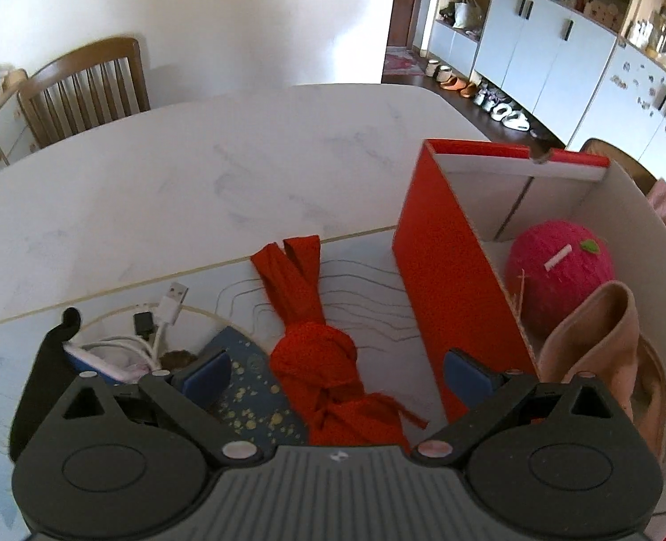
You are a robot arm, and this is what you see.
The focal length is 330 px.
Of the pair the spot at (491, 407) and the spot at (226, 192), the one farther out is the spot at (226, 192).
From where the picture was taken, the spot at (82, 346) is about 19.8 centimeters away.
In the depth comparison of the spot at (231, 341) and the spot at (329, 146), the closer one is the spot at (231, 341).
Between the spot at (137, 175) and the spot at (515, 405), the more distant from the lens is the spot at (137, 175).
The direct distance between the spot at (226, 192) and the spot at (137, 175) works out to 11.8 centimeters.
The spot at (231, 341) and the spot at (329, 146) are 23.0 centimeters apart.
